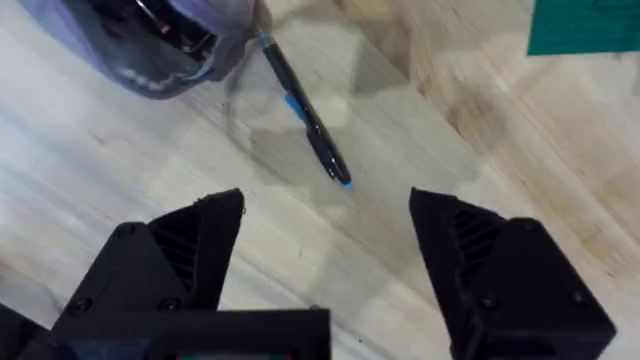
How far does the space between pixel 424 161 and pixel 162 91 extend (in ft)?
0.688

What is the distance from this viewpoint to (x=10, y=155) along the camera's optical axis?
0.317 meters

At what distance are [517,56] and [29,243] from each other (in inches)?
18.43

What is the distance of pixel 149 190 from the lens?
33.0 centimetres

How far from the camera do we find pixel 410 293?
14.73 inches

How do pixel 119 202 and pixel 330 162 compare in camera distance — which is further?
pixel 119 202

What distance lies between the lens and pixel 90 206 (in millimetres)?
337

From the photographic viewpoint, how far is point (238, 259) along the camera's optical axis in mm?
359

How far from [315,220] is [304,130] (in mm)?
87

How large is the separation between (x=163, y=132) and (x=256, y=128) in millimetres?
79

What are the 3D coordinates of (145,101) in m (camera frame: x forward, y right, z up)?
(0.296, -0.145, 0.060)

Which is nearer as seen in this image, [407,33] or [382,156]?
[407,33]

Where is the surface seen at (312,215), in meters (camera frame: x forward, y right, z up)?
(0.337, -0.011, -0.037)

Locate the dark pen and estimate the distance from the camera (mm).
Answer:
(305,120), 295 mm

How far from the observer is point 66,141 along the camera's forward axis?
1.020 feet

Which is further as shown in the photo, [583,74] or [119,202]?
[119,202]

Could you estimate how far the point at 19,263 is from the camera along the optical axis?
365 mm

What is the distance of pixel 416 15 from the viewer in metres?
0.268
